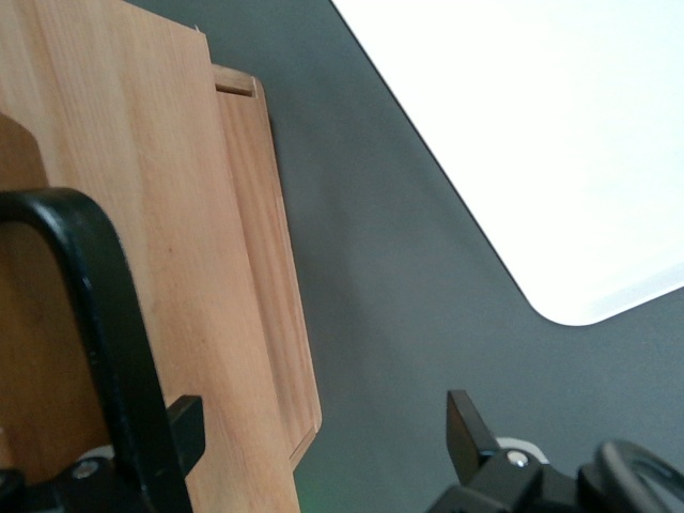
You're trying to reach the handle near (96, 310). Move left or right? left
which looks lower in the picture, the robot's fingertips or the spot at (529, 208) the robot's fingertips
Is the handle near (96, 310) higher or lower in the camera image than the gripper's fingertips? higher
